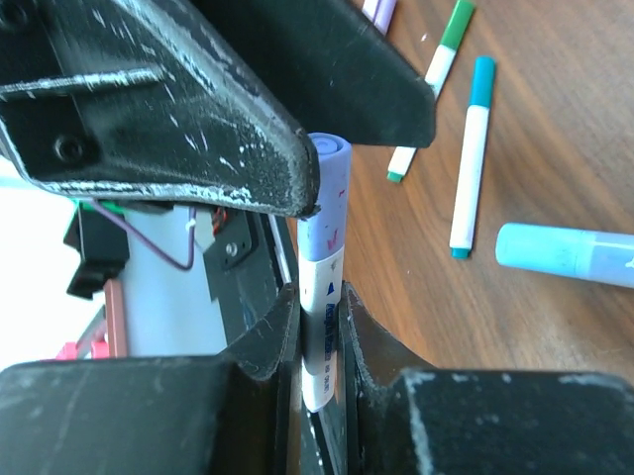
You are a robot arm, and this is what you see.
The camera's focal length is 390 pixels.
distance from camera to the pen located at (322, 257)?
A. 1033 millimetres
B. 221 millimetres
C. 102 millimetres
D. 478 millimetres
C
Estimate the distance from the camera to the point at (124, 236).
A. 220 millimetres
B. 399 millimetres
C. 722 millimetres
C
How far does the camera sit from the point at (100, 334)?
A. 482 millimetres
B. 798 millimetres
B
Work out how far the point at (373, 159) is from the camera's viewpoint.
A. 305 millimetres
B. 923 millimetres
C. 531 millimetres
A
Give me the difference in range between the point at (475, 247) and the point at (169, 185), the first being farther.
A. 239 millimetres
B. 70 millimetres
C. 105 millimetres
D. 159 millimetres
D
I'm wondering how far the point at (475, 247) is from the pen located at (322, 257).
A. 51 millimetres
B. 75 millimetres
C. 166 millimetres
D. 112 millimetres
C
Camera distance of the point at (394, 204)?
A. 156 millimetres
B. 287 millimetres
C. 84 millimetres
B
